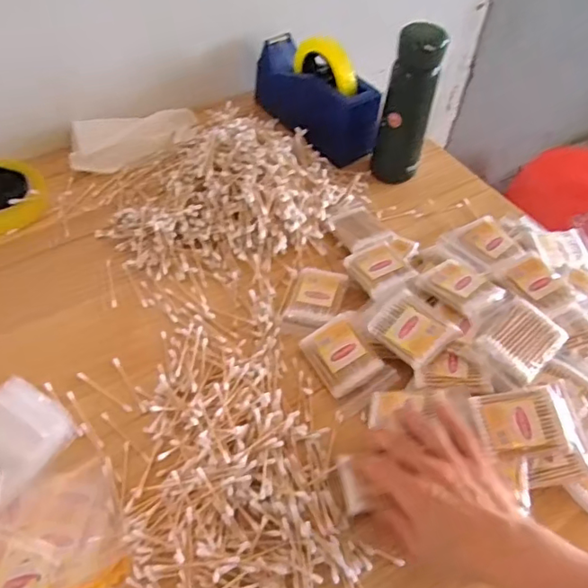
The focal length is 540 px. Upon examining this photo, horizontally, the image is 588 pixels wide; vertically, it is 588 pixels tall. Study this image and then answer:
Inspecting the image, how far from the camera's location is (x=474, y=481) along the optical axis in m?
0.442

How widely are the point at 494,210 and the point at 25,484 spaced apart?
25.76 inches

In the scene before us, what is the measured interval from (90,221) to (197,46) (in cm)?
33.5

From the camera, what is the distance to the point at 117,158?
0.783 metres

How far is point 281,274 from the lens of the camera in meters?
0.671

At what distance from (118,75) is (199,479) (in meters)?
0.629

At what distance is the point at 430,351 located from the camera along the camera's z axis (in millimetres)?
545

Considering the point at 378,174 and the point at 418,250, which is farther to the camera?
the point at 378,174

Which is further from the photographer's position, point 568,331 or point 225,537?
point 568,331

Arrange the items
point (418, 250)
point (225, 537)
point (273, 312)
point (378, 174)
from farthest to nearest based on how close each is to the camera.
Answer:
1. point (378, 174)
2. point (418, 250)
3. point (273, 312)
4. point (225, 537)

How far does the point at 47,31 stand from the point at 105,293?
405 mm

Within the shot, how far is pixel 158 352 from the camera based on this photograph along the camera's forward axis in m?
0.590

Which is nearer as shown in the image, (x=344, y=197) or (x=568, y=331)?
(x=568, y=331)

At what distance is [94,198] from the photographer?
2.434 feet

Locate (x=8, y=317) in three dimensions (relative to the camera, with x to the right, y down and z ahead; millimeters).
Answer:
(-323, 27, 613)

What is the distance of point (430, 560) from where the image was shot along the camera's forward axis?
0.431 m

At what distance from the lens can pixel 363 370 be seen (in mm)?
565

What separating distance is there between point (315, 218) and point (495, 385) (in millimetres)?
299

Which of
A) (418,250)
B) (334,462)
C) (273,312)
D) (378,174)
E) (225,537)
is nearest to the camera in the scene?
(225,537)

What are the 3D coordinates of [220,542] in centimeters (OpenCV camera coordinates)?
(-6.2, 21.1, 45.8)

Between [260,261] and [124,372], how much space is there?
207 mm

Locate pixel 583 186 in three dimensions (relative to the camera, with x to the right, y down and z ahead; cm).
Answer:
(71.8, -26.7, 136.6)

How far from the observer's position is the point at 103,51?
801 millimetres
